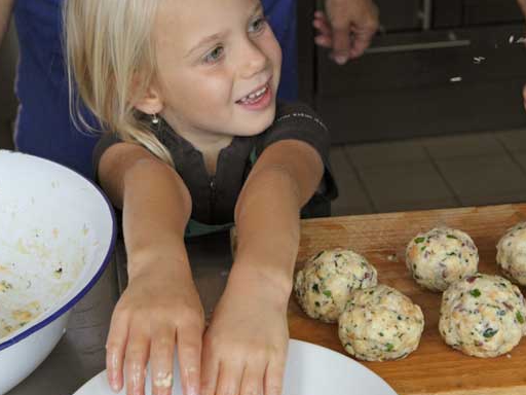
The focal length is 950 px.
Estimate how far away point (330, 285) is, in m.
1.093
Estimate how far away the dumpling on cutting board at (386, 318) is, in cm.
100.2
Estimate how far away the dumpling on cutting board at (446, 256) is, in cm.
111.6
